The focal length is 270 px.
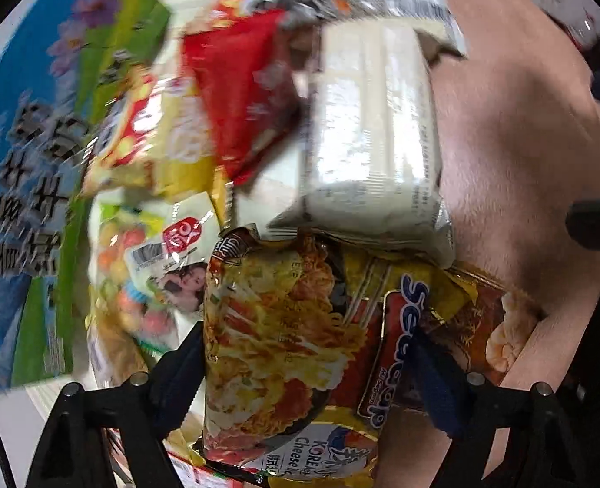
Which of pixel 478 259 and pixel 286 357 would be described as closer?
pixel 286 357

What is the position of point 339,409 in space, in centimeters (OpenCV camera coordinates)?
(1.3, 5.5, 7.6)

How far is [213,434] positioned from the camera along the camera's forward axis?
2.93 inches

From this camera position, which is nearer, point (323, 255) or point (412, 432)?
point (323, 255)

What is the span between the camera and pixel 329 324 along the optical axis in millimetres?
79

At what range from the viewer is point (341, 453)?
0.247ft

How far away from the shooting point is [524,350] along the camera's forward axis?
0.10m

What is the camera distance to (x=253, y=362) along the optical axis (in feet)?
0.25

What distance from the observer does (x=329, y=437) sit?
7.5cm

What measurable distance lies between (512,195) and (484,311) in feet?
0.20

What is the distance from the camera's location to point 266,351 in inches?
3.08

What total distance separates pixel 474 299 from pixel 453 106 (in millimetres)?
97

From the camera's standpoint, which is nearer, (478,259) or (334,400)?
(334,400)

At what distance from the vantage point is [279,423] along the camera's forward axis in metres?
0.07

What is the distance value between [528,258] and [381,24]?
0.14 meters

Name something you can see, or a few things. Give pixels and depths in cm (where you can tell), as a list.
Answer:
- candy bag (147,268)
- yellow Sedaap noodle packet (295,346): 7.9 cm
- brown biscuit packet (504,320): 10.2 cm
- red packet (247,94)
- white wafer pack (373,129)

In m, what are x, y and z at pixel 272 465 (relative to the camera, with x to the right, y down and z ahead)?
(-0.011, 0.081, 0.073)
